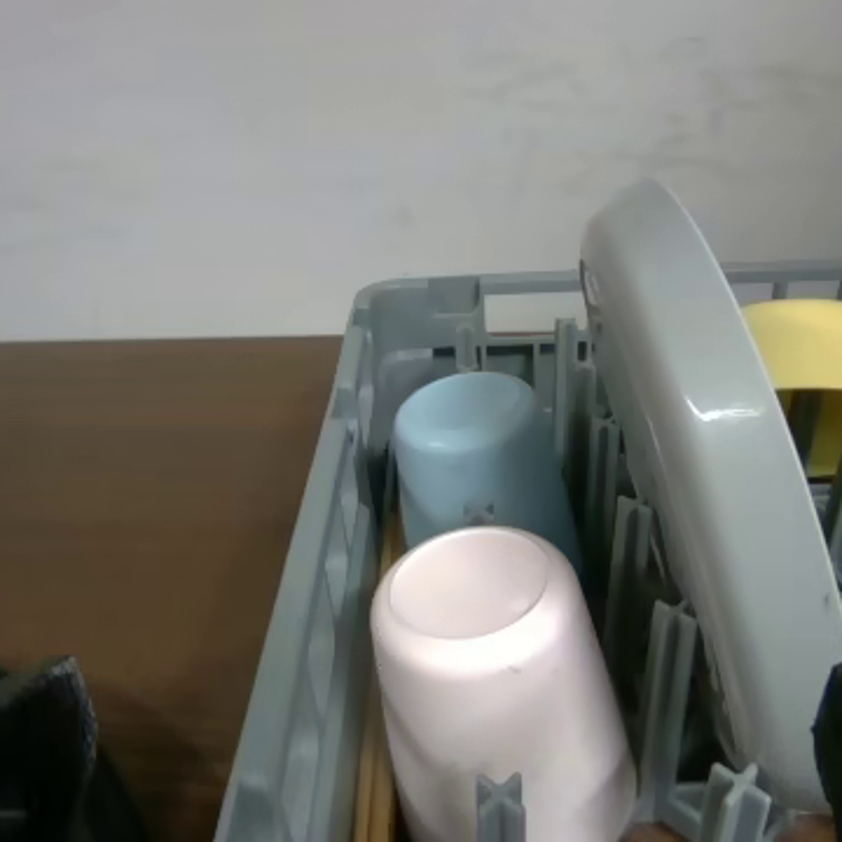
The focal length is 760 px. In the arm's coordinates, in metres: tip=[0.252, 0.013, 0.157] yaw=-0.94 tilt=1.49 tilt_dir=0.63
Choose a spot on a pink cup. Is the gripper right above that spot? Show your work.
Pink cup: at (492, 656)
Going straight down, the gripper lands: below the picture
Offset right in the picture: about 0.008 m
Offset up in the picture: about 0.075 m
Picture right, in the arm's axes = (cos(yaw), sin(yaw)) = (cos(-0.94), sin(-0.94)) = (0.590, -0.808)
Picture up, in the arm's axes = (-sin(yaw), cos(yaw)) = (0.808, 0.590)
Move = offset right * picture right + offset up * picture up = 0.008 * (0.590, -0.808) + 0.075 * (0.808, 0.590) = (0.065, 0.038) m
Target = tip + move = (0.252, 0.013) + (0.065, 0.038) = (0.317, 0.051) m
Distance to move = sqrt(0.065^2 + 0.038^2) = 0.075 m
Lined up (within 0.02 m)? 0.075 >= 0.02, so no
